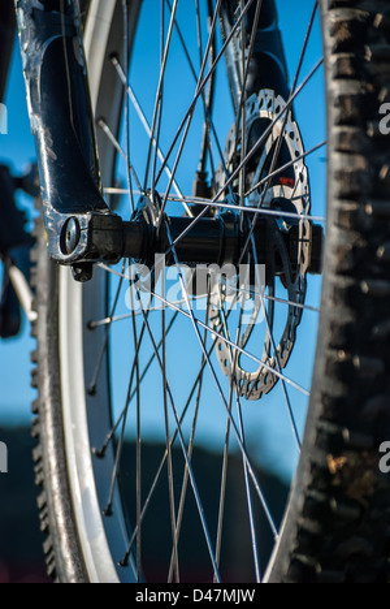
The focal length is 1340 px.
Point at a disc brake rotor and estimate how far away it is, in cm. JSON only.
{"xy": [290, 277], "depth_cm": 71.7}
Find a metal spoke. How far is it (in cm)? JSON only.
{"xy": [221, 393], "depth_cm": 71.4}
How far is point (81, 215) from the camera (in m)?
0.696
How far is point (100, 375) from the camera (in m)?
0.915
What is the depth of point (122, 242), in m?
0.702
